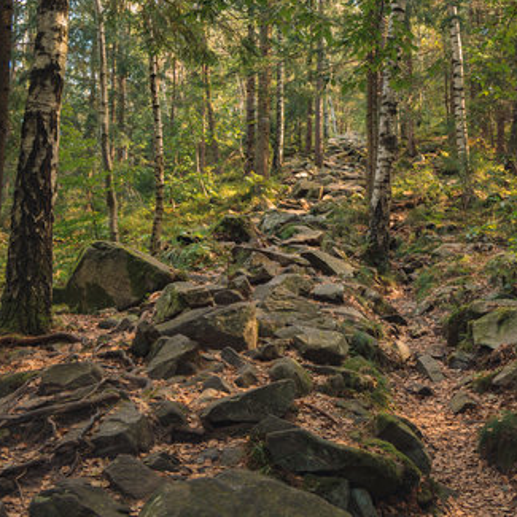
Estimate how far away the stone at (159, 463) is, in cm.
343.2
